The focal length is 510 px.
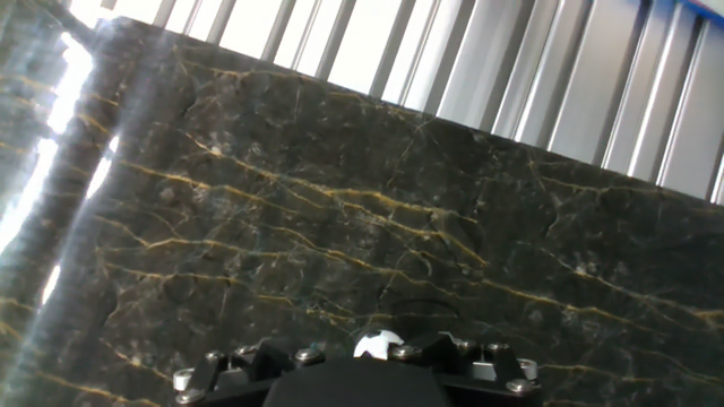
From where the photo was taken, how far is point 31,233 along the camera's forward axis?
0.340 m

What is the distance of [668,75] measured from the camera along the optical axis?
1.187 ft

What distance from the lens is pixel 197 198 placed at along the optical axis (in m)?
0.344

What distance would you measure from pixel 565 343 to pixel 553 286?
3.7cm

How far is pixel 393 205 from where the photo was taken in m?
0.345

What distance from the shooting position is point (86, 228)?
0.341 metres

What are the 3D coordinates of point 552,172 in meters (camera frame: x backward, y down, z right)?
(-0.349, -0.018, 0.127)

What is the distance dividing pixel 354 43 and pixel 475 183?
0.130 meters

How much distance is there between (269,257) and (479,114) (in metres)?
0.174

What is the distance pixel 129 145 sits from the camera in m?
0.348

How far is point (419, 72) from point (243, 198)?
0.149 m

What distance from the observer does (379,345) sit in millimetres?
296

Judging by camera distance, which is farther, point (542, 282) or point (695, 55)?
point (695, 55)

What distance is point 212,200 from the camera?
0.344 meters

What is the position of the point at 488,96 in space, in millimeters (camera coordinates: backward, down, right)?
(-357, -71, 86)

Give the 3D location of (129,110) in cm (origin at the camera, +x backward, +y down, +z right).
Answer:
(-35.1, -6.1, -16.1)

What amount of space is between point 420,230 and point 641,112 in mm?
176

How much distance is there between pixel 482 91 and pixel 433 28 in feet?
0.185

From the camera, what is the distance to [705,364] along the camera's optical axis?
335 millimetres

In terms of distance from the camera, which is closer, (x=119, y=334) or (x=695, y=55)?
(x=119, y=334)
